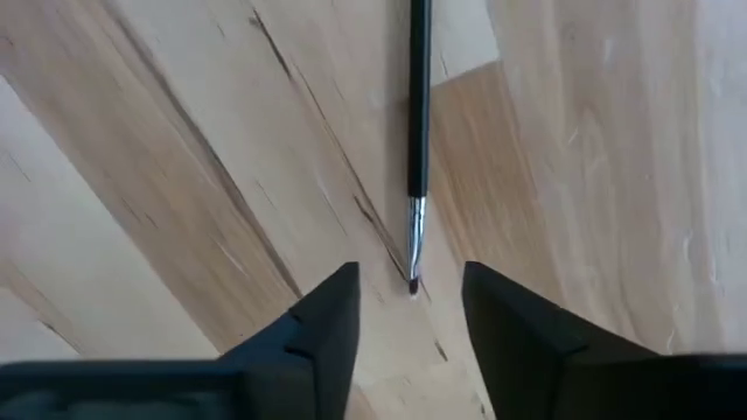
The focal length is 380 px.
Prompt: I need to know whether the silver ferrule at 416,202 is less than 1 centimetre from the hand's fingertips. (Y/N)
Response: N

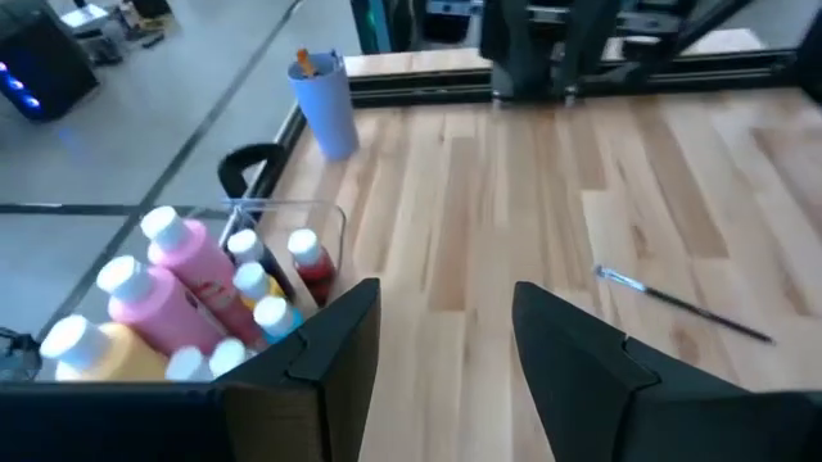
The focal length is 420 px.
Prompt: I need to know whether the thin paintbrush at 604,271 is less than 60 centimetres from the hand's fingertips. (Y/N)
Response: Y

